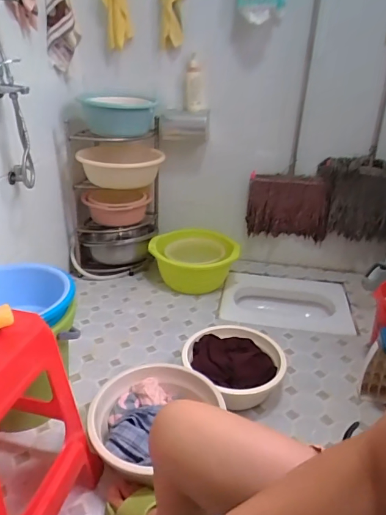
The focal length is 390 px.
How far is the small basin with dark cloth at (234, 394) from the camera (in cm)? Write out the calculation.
Endpoints: (196, 332), (265, 399)
True size ≈ 31.4 cm
Size in pixels = √((265 - 196)² + (399 - 332)²) = 96 px
Depth = focal length × true size / size in pixels = 390 × 31.4 / 96 = 127.6 cm
